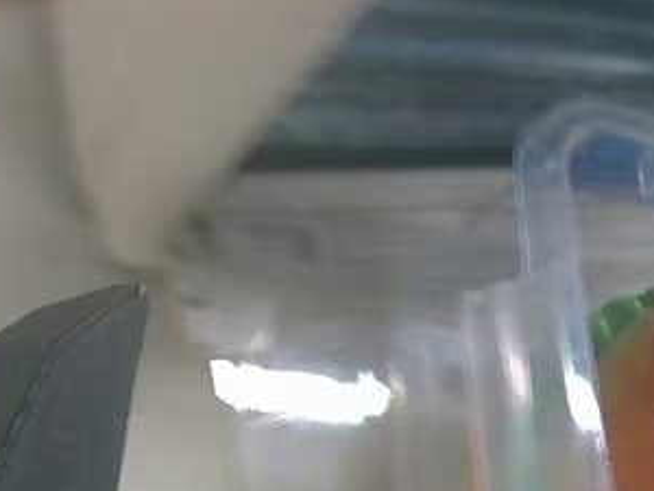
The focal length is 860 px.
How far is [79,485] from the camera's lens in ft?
0.25

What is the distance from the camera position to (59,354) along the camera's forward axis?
0.246 feet

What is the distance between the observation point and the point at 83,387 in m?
0.08

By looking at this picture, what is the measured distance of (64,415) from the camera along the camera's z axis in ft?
0.24

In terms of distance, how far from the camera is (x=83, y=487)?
0.08 metres
